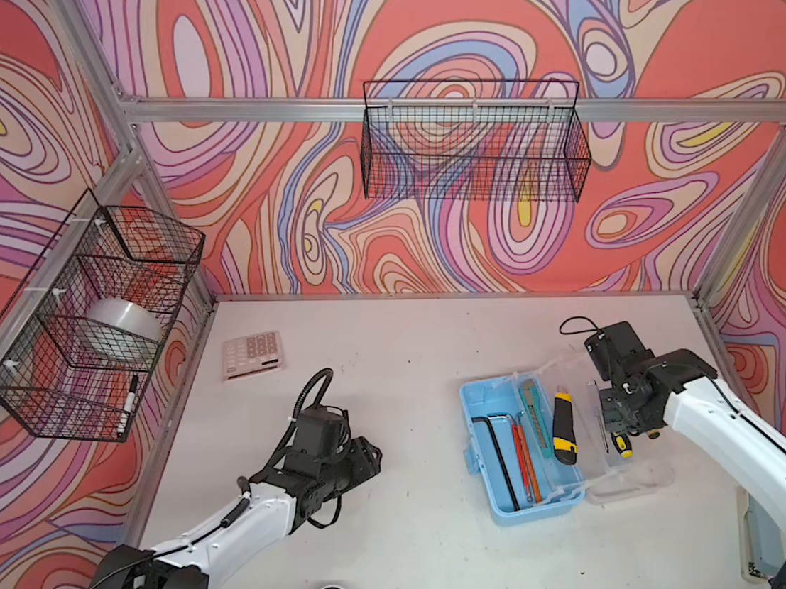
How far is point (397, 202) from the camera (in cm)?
109.7
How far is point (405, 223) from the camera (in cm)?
113.4
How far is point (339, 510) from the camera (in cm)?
78.2
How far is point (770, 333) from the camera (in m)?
1.038
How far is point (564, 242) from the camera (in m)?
1.179
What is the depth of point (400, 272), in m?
1.234
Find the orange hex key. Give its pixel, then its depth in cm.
(533, 477), 93.6 cm
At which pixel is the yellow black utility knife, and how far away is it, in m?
(565, 450), 0.886 m
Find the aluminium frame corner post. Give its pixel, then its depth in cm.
(755, 216), 108.9 cm
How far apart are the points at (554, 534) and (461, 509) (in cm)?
16.2
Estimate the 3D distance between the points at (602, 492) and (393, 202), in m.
0.701
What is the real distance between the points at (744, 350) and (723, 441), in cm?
73.0
